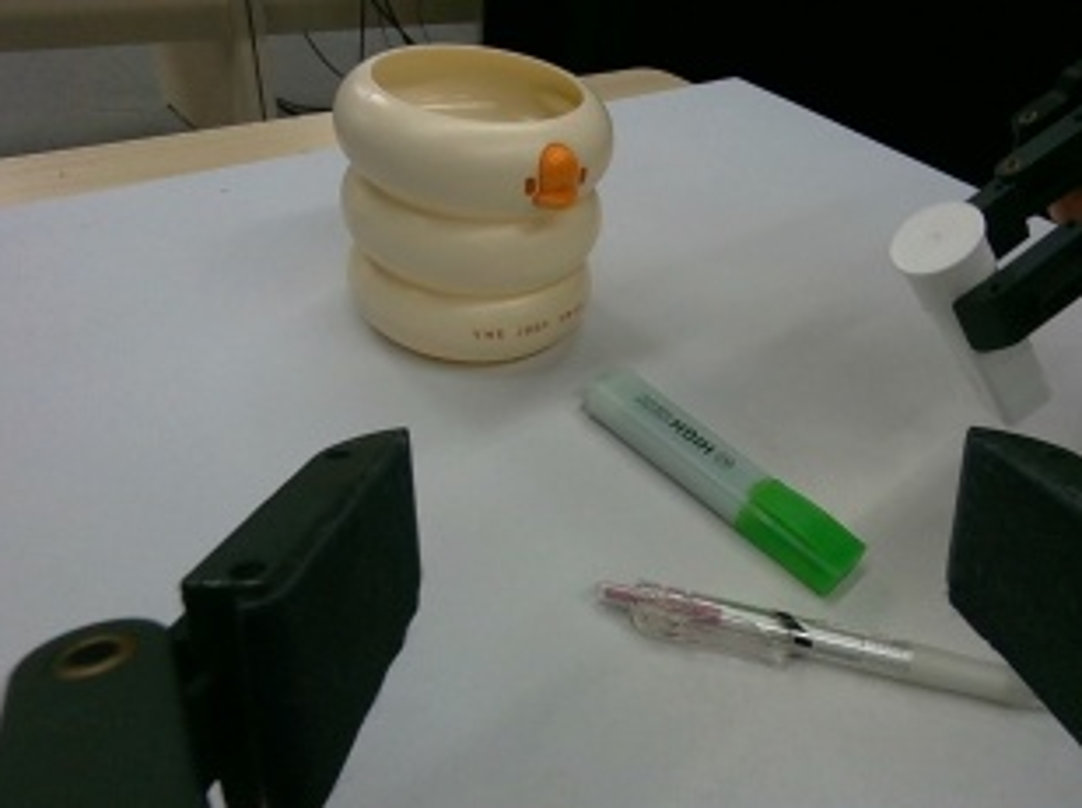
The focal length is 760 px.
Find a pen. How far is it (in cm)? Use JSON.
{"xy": [772, 638], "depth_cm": 23.2}
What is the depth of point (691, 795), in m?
0.198
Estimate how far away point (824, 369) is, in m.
0.356
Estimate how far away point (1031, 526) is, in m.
0.085
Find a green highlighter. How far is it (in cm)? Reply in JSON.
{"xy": [768, 512], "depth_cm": 26.0}
